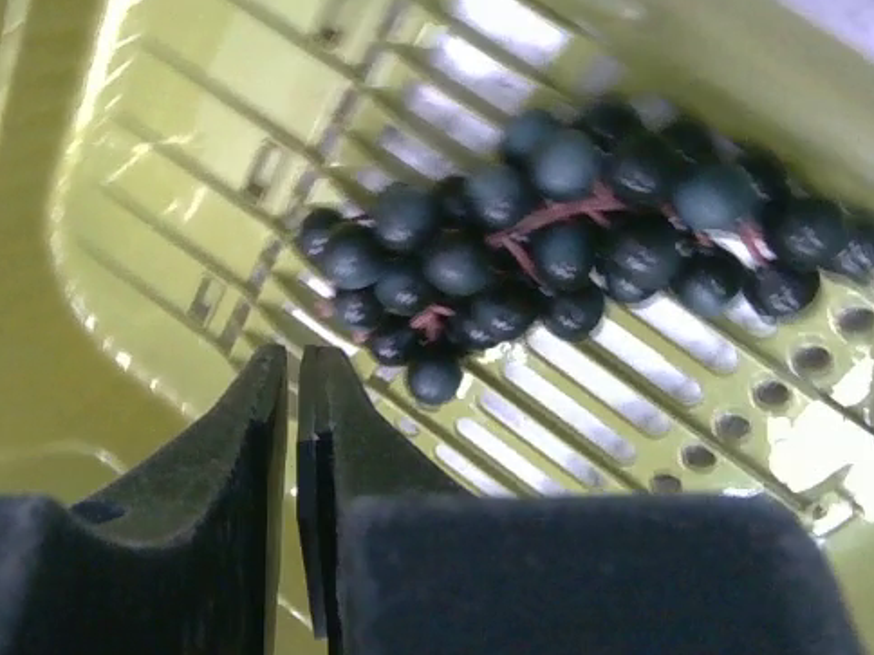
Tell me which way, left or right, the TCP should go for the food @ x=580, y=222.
right
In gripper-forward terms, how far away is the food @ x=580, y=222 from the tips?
around 52 mm
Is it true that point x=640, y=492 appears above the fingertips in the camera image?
no
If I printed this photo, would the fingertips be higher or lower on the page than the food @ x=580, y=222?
lower
